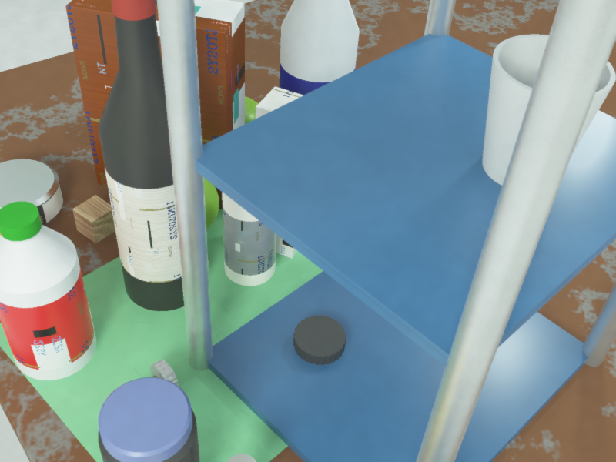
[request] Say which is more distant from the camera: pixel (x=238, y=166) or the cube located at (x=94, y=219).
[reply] The farther one is the cube located at (x=94, y=219).
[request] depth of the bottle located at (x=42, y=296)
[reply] 561 millimeters from the camera.
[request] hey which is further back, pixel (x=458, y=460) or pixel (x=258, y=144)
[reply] That would be pixel (x=458, y=460).
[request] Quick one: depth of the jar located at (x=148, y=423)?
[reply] 476 millimeters, roughly.
